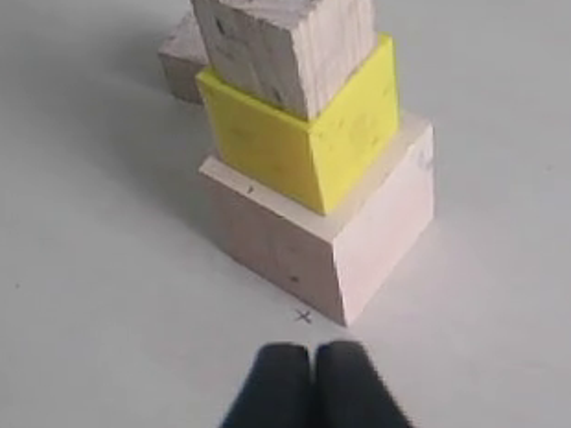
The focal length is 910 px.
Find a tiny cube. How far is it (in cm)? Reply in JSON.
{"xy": [179, 56], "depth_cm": 53.5}
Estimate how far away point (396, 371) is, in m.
0.439
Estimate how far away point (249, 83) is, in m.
0.362
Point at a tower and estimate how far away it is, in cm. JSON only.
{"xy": [314, 139], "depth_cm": 36.1}
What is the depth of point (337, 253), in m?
0.405
